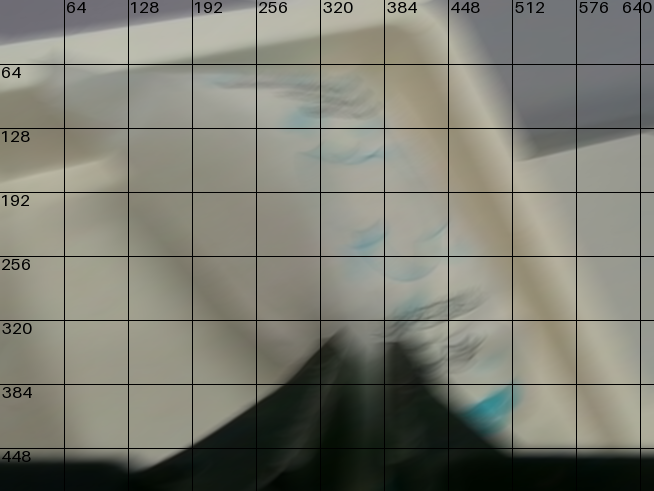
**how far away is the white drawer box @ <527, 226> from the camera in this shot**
around 20.1 cm

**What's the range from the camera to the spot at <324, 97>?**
around 16.4 cm

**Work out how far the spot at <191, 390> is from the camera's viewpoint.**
around 18.2 cm

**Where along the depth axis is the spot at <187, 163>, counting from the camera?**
around 15.0 cm

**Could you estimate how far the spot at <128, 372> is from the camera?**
around 18.2 cm

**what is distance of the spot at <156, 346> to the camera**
around 18.6 cm

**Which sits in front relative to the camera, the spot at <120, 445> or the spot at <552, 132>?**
the spot at <120, 445>

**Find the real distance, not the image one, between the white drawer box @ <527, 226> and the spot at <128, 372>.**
around 12.6 cm

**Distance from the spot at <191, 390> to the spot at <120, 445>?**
around 2.3 cm

